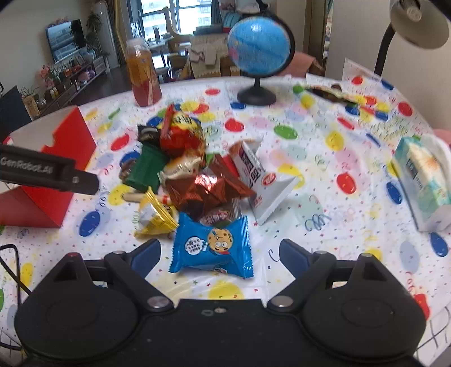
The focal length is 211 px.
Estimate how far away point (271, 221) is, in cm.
26.0
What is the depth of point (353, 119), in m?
0.408
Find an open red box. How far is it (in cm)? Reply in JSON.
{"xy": [71, 141], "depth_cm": 30.3}
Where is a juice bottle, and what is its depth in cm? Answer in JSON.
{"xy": [143, 76], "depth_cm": 42.9}
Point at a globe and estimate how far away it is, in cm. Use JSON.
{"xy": [259, 45], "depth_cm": 32.9}
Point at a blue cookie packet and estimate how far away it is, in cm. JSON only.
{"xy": [211, 245], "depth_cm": 20.7}
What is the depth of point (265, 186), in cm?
24.8
